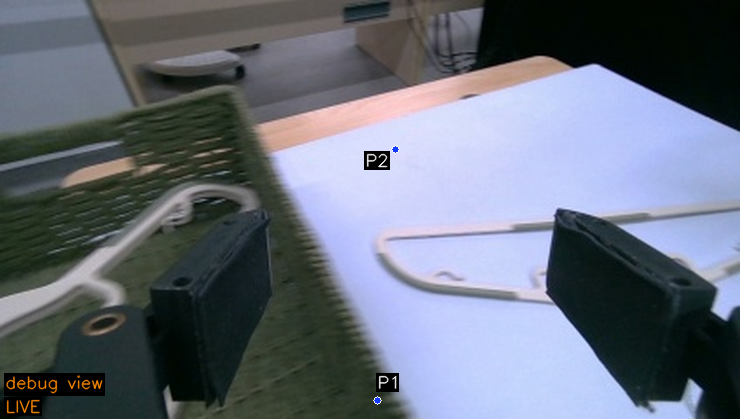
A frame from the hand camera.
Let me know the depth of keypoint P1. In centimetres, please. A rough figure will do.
15
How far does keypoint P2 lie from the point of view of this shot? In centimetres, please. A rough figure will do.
45
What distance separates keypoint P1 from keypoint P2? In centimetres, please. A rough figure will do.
34
